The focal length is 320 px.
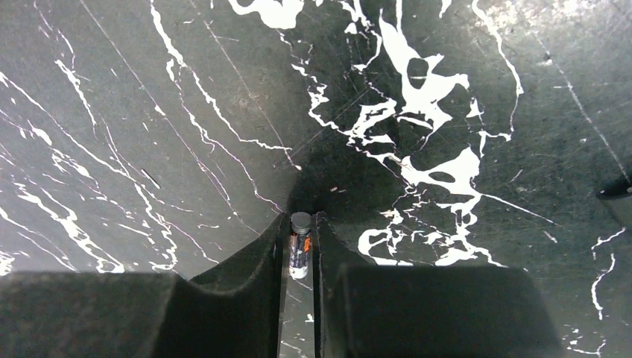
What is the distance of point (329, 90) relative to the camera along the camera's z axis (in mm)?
108

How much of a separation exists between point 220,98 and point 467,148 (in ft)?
0.29

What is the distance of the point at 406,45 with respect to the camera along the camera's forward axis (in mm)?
94

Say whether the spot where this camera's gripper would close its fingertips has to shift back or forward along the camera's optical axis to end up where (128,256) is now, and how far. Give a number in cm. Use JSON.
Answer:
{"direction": "forward", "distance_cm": 6.2}

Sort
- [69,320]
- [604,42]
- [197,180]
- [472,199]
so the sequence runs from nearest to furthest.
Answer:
[69,320] < [604,42] < [472,199] < [197,180]

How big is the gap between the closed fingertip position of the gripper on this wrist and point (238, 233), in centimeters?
4.1

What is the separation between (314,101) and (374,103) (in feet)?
0.07

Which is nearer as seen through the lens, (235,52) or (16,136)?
(235,52)

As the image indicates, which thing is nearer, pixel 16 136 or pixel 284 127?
pixel 284 127

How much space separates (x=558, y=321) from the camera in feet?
0.56

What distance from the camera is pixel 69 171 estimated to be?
16.3cm

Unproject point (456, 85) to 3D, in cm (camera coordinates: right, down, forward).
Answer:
(4.3, -3.0, 9.9)

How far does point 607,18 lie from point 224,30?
0.343 feet

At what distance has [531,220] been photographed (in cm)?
12.8

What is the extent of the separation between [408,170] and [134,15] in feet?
0.35

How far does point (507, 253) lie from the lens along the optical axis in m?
0.14

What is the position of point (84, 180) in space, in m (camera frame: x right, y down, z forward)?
(-0.120, -0.001, 0.166)

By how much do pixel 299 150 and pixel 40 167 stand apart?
0.14 m

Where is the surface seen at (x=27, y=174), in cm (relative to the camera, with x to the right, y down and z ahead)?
(-15.5, -0.4, 17.2)

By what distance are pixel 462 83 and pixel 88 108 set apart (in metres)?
0.14

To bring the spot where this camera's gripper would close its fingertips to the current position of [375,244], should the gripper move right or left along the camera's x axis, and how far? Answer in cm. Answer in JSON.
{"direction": "right", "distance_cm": 3.6}

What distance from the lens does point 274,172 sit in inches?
5.40

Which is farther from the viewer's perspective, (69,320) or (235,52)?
(235,52)

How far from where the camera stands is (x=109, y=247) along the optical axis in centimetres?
20.9

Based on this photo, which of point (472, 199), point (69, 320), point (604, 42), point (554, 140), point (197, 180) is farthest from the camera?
point (197, 180)

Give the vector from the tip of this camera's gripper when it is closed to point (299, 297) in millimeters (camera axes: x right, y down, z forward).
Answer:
(-3, 55, 54)

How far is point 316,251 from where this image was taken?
0.10m
